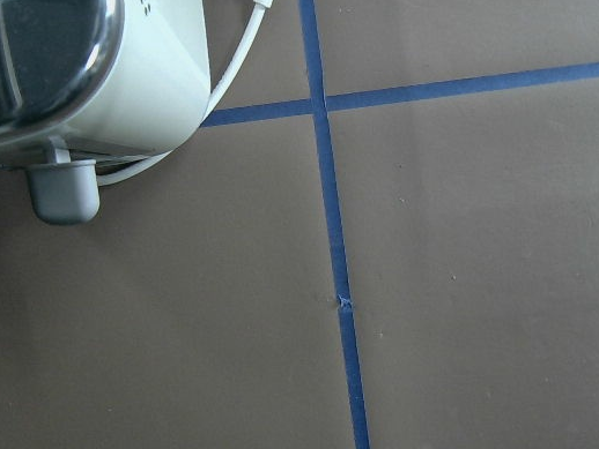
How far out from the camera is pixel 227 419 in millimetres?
374

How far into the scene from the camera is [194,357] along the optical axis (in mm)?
372

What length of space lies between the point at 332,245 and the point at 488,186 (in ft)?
0.37

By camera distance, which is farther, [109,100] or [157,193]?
[157,193]

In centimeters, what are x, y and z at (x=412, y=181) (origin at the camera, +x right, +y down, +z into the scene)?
(7.6, -2.9, 35.9)

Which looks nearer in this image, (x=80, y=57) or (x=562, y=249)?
(x=80, y=57)

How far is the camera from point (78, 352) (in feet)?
1.23

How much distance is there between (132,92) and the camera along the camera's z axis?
0.22m

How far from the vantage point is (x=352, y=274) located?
14.35 inches

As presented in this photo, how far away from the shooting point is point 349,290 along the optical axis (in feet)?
1.20

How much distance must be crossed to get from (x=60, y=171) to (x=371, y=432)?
0.877ft

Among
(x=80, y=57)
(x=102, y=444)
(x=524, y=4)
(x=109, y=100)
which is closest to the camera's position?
(x=80, y=57)

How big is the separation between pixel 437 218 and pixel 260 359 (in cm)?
15.5

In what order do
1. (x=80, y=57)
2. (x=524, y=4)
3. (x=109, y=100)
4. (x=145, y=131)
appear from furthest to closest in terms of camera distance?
(x=524, y=4) > (x=145, y=131) > (x=109, y=100) > (x=80, y=57)

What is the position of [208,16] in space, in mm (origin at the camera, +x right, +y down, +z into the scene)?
(-58, -134, 354)

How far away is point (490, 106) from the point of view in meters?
0.35

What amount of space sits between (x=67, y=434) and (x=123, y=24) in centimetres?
30.6

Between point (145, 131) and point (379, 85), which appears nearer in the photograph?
point (145, 131)

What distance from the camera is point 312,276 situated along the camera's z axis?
365mm

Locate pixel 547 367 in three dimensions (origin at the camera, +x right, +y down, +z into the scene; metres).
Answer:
(0.173, 0.100, 0.365)

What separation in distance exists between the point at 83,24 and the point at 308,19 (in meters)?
0.20

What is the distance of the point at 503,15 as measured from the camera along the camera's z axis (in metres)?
0.35

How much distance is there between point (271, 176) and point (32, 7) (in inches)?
7.90
